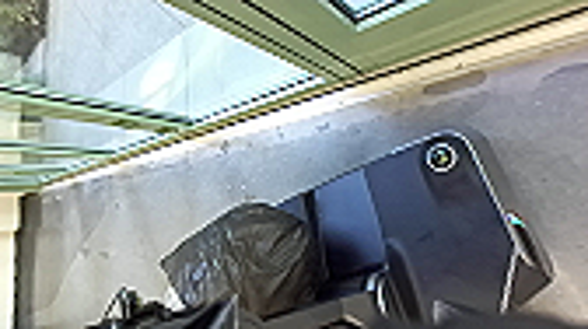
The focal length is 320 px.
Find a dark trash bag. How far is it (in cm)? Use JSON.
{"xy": [250, 257], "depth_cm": 66.4}
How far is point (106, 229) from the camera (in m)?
2.29
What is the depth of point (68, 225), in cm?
283.3
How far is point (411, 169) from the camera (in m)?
0.67
